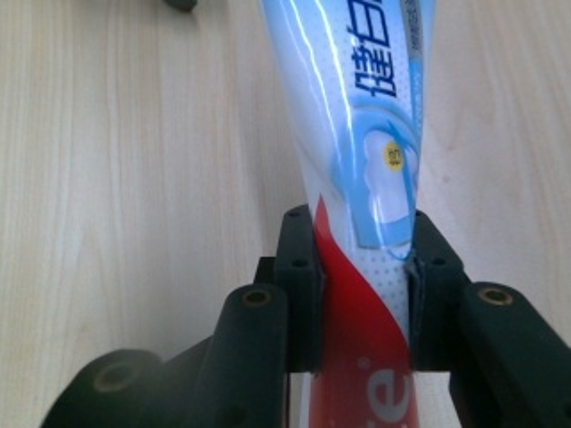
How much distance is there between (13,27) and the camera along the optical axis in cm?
23.1

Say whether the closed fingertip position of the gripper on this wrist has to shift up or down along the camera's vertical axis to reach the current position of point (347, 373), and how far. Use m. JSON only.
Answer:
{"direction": "down", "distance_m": 0.026}

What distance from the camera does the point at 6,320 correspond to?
7.20 inches

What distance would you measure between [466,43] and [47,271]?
226mm

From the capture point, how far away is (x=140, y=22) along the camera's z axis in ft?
0.714

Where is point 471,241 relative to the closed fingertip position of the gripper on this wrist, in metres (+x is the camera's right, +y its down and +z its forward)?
(0.061, 0.005, 0.047)

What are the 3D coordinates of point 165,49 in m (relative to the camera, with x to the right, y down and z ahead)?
(-0.063, -0.088, 0.211)

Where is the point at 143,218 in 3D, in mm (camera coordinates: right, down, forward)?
(-65, 2, 186)

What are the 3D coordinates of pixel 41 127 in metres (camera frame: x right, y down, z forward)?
(-0.125, -0.045, 0.209)

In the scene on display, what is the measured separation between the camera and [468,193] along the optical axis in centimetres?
16.4

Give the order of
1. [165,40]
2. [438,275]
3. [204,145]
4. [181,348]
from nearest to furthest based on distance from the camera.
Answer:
1. [438,275]
2. [181,348]
3. [204,145]
4. [165,40]

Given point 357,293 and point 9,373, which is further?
point 9,373

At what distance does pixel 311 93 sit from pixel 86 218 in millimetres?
152

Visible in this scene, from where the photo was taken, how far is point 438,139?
17.3 cm

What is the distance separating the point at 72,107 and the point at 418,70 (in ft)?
0.632

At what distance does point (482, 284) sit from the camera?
0.072 m

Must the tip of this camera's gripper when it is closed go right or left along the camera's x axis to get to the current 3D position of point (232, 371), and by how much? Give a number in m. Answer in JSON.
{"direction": "left", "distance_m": 0.025}

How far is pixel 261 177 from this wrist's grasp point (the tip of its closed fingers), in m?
0.080

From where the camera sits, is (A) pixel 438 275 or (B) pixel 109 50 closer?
(A) pixel 438 275

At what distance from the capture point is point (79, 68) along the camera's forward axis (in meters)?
0.217

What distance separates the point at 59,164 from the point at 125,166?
0.115 ft

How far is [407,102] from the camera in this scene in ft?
0.252

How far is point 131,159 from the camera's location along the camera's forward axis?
196 mm

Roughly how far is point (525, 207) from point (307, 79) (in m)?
0.130

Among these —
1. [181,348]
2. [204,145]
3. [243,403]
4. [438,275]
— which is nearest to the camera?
[243,403]

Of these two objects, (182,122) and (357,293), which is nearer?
(357,293)

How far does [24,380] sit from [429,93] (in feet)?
0.724
